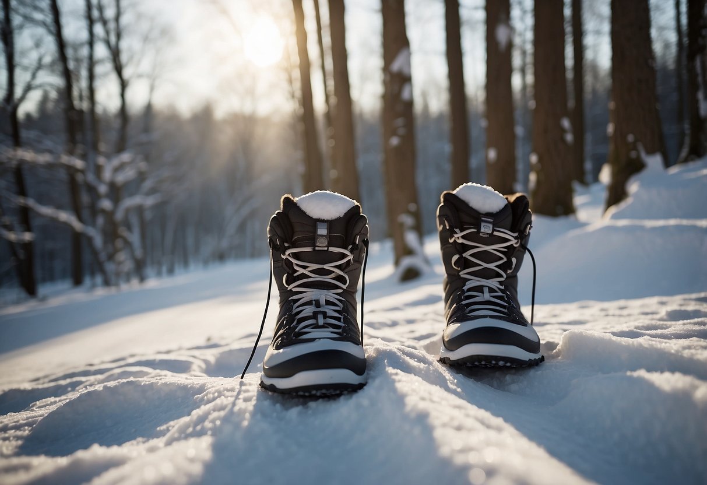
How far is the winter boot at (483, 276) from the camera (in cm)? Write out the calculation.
Edges: (487, 186), (491, 367)
Physical size ≈ 23.5 cm
Size in the image = √((491 - 487)² + (367 - 186)²) = 181 px
Focal length ≈ 480 px
Distance from the camera = focal length × physical size / size in the image = 480 × 23.5 / 181 = 62.3 cm
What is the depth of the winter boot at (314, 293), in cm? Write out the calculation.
Edges: (318, 190), (315, 396)
Physical size ≈ 25.0 cm
Size in the image = √((318 - 315)² + (396 - 190)²) = 206 px
Distance from the camera = focal length × physical size / size in the image = 480 × 25.0 / 206 = 58.3 cm
